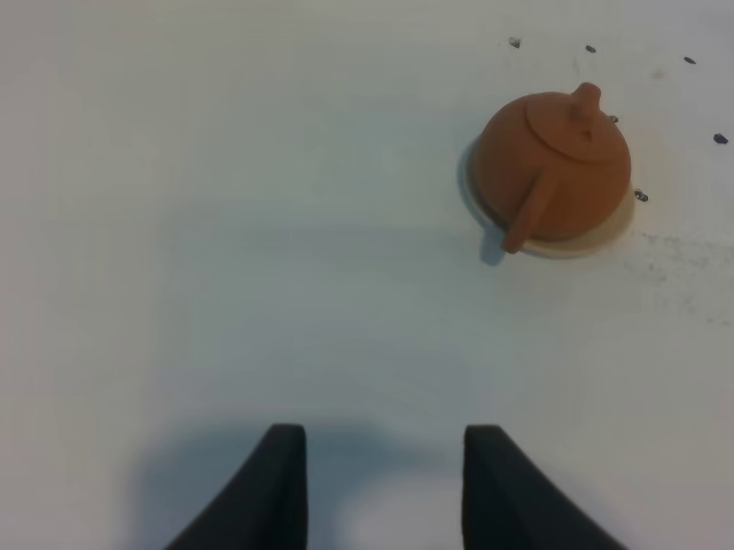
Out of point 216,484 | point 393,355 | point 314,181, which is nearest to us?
point 216,484

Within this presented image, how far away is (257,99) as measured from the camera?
1.494 feet

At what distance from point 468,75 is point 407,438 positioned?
0.270m

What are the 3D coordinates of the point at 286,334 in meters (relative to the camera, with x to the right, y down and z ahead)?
(-0.042, 0.032, 0.367)

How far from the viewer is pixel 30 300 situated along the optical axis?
0.359 metres

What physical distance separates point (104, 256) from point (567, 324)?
25.7cm

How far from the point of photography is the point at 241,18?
49.4cm

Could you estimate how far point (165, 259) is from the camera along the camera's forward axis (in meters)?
0.382

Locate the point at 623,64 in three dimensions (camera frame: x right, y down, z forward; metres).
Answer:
(0.189, -0.153, 0.517)

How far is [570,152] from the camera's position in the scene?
37.0 centimetres

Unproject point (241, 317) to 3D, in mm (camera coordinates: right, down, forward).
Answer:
(-66, 24, 369)

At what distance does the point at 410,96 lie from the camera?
0.474m

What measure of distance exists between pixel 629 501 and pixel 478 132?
243 mm

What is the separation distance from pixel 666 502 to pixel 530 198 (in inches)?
6.54

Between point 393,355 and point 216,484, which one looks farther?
point 393,355

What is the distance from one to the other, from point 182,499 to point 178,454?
2.1cm

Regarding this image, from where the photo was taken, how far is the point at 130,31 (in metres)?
0.473

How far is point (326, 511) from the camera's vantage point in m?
0.323

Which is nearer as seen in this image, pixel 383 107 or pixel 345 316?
pixel 345 316

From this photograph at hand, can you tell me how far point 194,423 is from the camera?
0.336m

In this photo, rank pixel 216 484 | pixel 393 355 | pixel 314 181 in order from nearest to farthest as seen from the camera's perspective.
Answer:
pixel 216 484
pixel 393 355
pixel 314 181

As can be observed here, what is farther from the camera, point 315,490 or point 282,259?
point 282,259

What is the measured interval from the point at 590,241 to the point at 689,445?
126 mm
